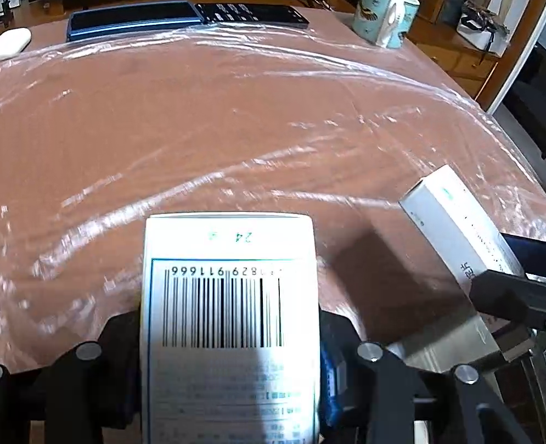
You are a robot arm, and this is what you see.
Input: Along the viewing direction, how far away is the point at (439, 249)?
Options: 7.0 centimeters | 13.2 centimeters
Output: 13.2 centimeters
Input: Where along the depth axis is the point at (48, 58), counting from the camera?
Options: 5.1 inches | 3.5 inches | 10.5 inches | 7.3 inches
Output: 10.5 inches
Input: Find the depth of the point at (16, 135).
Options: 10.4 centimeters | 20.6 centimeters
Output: 20.6 centimeters
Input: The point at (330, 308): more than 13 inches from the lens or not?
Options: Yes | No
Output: No
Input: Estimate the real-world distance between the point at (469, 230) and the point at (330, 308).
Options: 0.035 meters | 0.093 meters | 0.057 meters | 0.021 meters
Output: 0.093 meters
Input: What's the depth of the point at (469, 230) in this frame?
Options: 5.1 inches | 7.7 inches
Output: 5.1 inches
